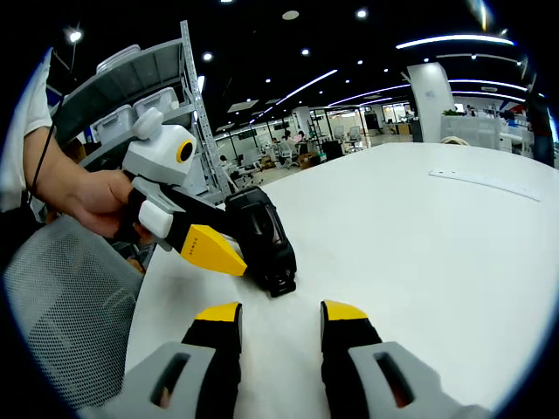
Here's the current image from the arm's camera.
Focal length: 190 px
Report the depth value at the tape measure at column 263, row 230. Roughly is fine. It's roughly 16 cm from the lens.
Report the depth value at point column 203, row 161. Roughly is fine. It's roughly 111 cm from the lens.
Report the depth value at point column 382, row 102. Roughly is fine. It's roughly 462 cm from the lens.
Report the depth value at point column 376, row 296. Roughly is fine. It's roughly 12 cm from the lens.
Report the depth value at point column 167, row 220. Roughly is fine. It's roughly 12 cm from the lens.
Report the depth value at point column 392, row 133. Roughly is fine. It's roughly 466 cm from the lens.
